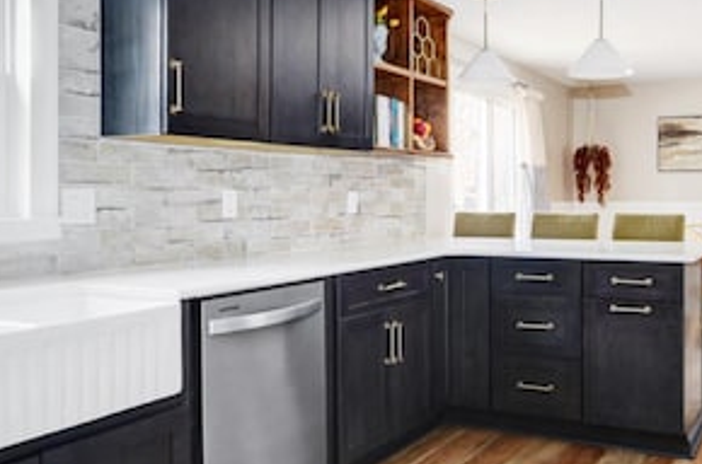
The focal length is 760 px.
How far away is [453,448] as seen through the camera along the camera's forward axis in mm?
3414

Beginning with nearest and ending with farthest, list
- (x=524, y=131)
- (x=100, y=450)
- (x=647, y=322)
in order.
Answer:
(x=100, y=450)
(x=647, y=322)
(x=524, y=131)

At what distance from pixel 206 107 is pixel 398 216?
194cm

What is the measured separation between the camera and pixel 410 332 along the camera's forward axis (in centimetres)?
334

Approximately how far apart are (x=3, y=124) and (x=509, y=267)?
2.12 metres

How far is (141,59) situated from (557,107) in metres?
5.30

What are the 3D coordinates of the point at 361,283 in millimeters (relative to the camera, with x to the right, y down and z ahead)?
(56, 202, 3009)

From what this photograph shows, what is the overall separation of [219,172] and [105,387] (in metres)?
1.33

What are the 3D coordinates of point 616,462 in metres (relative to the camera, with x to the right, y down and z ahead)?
(1.13, 0.98, 3.14)

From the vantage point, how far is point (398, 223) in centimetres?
445

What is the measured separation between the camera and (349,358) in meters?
2.95

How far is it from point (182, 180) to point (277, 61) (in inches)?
23.1

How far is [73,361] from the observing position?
1923mm

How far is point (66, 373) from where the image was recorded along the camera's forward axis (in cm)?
191

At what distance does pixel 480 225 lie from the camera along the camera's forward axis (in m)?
4.65

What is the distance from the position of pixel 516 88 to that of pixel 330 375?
3657 millimetres

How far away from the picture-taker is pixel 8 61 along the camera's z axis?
2.52 meters

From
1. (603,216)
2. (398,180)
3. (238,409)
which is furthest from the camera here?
(603,216)

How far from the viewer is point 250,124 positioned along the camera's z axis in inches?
114

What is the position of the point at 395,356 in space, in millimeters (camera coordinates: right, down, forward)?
(203, 524, 3233)

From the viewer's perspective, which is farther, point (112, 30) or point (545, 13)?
point (545, 13)

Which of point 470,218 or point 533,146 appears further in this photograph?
point 533,146

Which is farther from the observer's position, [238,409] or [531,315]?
[531,315]
